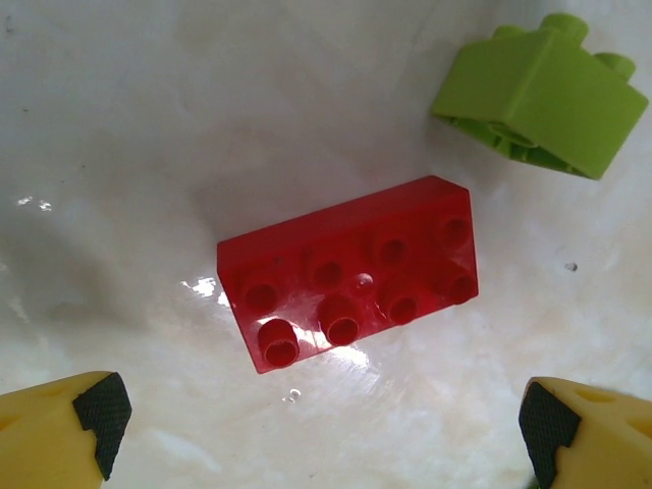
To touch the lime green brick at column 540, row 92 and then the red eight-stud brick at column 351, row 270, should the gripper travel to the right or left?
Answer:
Left.
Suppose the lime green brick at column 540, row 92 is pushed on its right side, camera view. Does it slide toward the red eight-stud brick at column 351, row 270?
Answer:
Yes.
